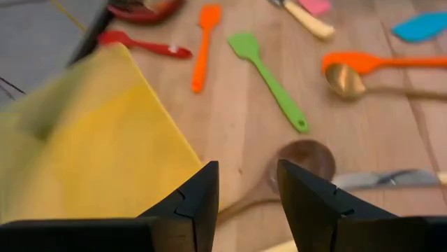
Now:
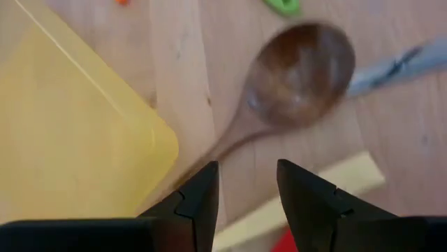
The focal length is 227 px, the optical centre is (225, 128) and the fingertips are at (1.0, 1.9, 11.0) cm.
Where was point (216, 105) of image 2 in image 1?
[244, 175]
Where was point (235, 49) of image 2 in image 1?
[264, 142]
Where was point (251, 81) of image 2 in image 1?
[272, 165]
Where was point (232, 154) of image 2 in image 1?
[249, 210]
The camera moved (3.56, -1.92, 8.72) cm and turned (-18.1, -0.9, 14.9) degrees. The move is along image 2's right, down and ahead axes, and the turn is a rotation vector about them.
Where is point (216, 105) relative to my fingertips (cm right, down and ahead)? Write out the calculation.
In image 1: (244, 175)
Lens distortion: small
Without the rotation = (244, 175) rotated by (18.1, 0.9, -14.9) degrees = (249, 96)
Shift in x = 249 - 216 = 33 px
Pixels from centre = 249 - 225 = 24 px
Depth = (focal length × move right - pixels from centre × move ahead) / shift = (227 × 3.56 - 24 × 8.72) / 33 = (808.12 - 209.28) / 33 = 598.84 / 33 = 18.1 cm
Right of the camera = (x - centre x) × depth / focal length = (216 - 225) × 18.1 / 227 = -0.7 cm
Down from the camera = (y - centre y) × depth / focal length = (105 - 128) × 18.1 / 227 = -1.8 cm
Offset = (right, down, depth) - fingertips = (-0.7, -1.8, 18.1) - (1.0, 1.9, 11.0) = (-1.7, -3.7, 7.1) cm
Would closing now pinch that exact spot? no
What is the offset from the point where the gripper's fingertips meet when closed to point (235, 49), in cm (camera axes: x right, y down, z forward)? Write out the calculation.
In image 1: (264, 142)
Lens distortion: small
Without the rotation = (264, 142) rotated by (18.1, 0.9, -14.9) degrees = (262, 58)
Shift in x = 262 - 235 = 27 px
Pixels from centre = 262 - 225 = 37 px
Depth = (focal length × move right - pixels from centre × move ahead) / shift = (227 × 3.56 - 37 × 8.72) / 27 = (808.12 - 322.64) / 27 = 485.48 / 27 = 18.0 cm
Right of the camera = (x - centre x) × depth / focal length = (235 - 225) × 18.0 / 227 = 0.8 cm
Down from the camera = (y - centre y) × depth / focal length = (49 - 128) × 18.0 / 227 = -6.3 cm
Offset = (right, down, depth) - fingertips = (0.8, -6.3, 18.0) - (1.0, 1.9, 11.0) = (-0.2, -8.2, 7.0) cm
Would closing now pinch that exact spot? no
